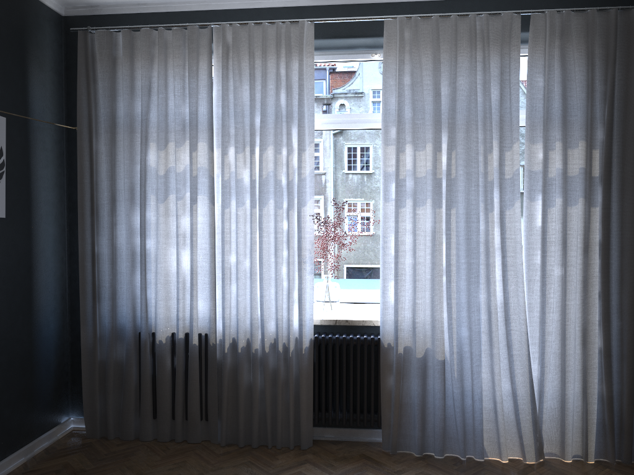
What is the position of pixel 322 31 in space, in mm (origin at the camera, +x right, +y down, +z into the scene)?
(39, -1444, 3684)

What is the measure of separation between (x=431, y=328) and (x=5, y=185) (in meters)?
2.67

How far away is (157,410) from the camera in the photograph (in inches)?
146

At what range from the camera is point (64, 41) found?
3.88m

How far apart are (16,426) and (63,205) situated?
1489 millimetres

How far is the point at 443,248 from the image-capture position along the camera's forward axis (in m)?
3.48

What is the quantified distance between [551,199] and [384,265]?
3.58 ft

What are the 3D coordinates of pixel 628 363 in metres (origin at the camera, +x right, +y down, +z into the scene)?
(1.90, 0.72, 3.35)

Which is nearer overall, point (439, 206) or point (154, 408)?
point (439, 206)

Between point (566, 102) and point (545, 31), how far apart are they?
466 mm

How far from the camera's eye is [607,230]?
131 inches

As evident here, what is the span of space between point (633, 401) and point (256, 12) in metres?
3.48

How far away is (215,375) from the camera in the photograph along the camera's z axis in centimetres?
364

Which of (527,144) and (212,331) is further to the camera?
(212,331)

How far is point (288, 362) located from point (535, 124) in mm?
2169

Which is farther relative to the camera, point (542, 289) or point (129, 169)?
point (129, 169)

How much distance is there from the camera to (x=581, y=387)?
3.43m

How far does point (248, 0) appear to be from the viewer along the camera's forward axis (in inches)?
146

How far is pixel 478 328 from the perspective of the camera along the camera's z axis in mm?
3414

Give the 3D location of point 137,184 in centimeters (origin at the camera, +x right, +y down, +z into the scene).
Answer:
(-122, -42, 371)

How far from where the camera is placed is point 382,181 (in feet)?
11.5
